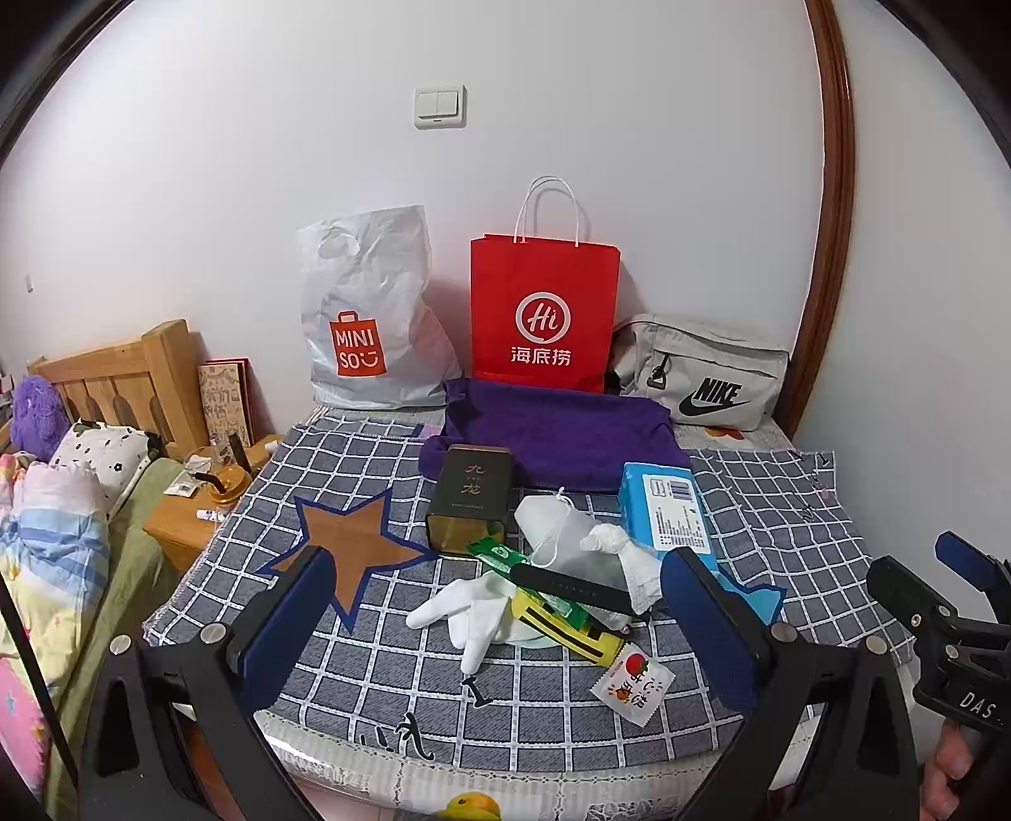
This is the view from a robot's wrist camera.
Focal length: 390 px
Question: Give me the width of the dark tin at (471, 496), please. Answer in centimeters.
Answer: 8.0

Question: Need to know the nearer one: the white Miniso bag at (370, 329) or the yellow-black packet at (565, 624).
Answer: yellow-black packet

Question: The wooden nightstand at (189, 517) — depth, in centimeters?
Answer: 60.2

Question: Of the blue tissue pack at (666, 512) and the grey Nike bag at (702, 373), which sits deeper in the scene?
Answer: grey Nike bag

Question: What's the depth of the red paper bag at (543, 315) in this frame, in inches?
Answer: 23.0

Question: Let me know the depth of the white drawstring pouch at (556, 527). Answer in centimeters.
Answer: 33.8

